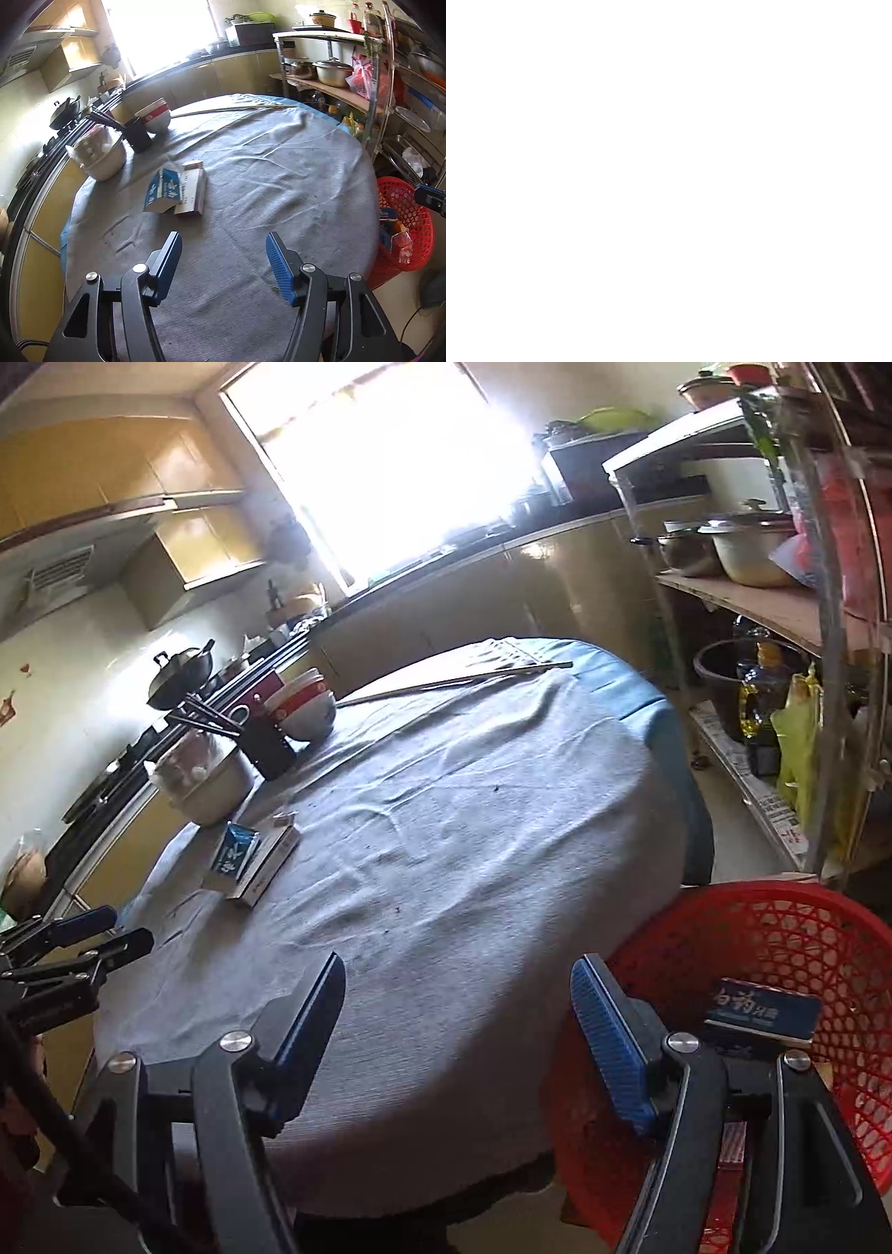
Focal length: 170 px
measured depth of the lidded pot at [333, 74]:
54.8 centimetres
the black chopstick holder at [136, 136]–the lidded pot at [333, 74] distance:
90.1 centimetres
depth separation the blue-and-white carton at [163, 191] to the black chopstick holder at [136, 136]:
19.5 centimetres
